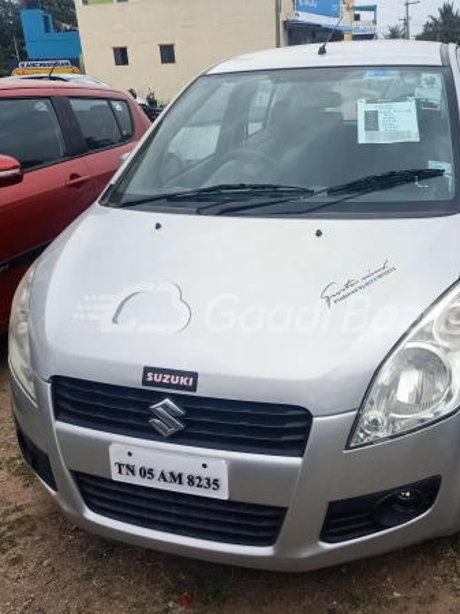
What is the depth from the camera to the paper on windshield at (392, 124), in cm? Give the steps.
Opposite edges: (357, 121), (417, 121)
Real size parallel to the image plane ≈ 26.2 cm
Size in the image = 417 − 357 = 60 px
Focal length ≈ 640 px
Distance from the camera = focal length × real size / size in the image = 640 × 26.2 / 60 = 279.5 cm
